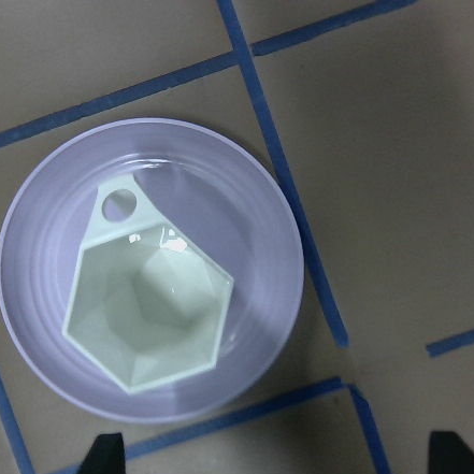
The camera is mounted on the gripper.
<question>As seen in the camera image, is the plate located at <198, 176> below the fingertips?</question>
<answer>no</answer>
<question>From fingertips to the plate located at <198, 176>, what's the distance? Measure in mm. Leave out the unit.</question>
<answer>218</answer>
